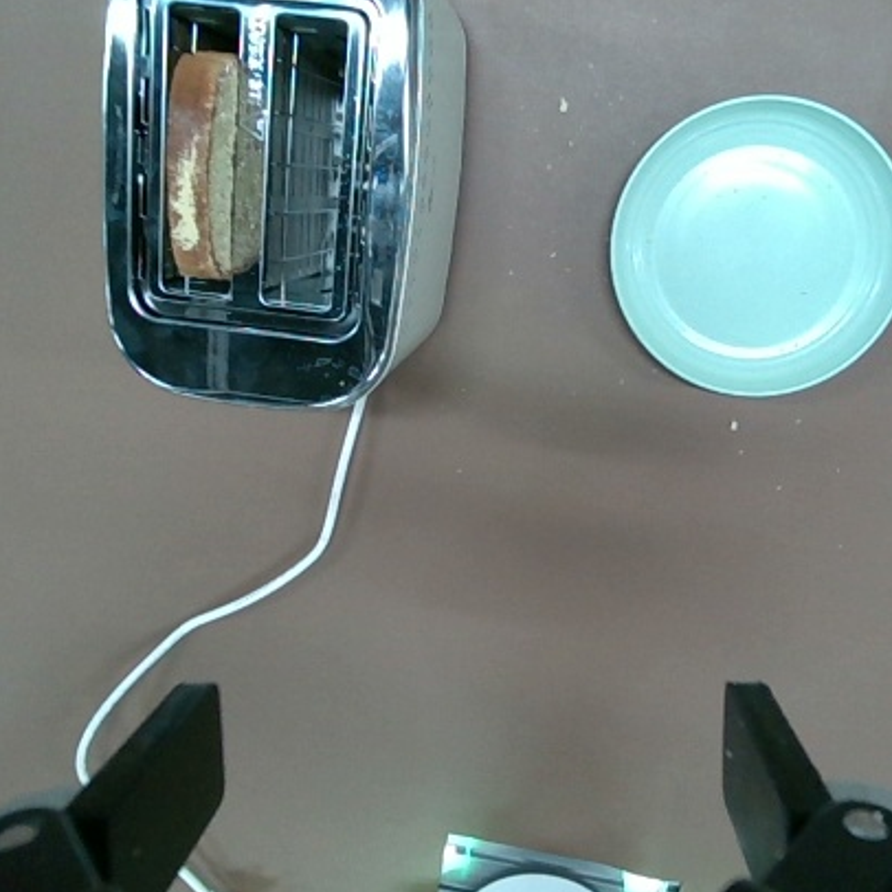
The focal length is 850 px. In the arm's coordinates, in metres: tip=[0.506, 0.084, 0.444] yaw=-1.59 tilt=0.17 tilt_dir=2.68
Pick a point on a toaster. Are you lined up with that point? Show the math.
Toaster: at (431, 82)
Spot straight below the gripper: (561, 313)
Offset right in the image ≈ -0.061 m
Offset up in the image ≈ 0.145 m
Image right, in the arm's axes = (cos(yaw), sin(yaw)) = (cos(-1.59), sin(-1.59)) = (-0.019, -1.000)
Image up, in the arm's axes = (-sin(yaw), cos(yaw)) = (1.000, -0.019)
Move = offset right × image right + offset up × image up = -0.061 × (-0.019, -1.000) + 0.145 × (1.000, -0.019) = (0.146, 0.058) m
New position = tip + move = (0.506, 0.084) + (0.146, 0.058) = (0.652, 0.142) m
Length of the move = √(0.146² + 0.058²) = 0.157 m
Lined up (within 0.02 m)? 0.157 ≥ 0.02, so no
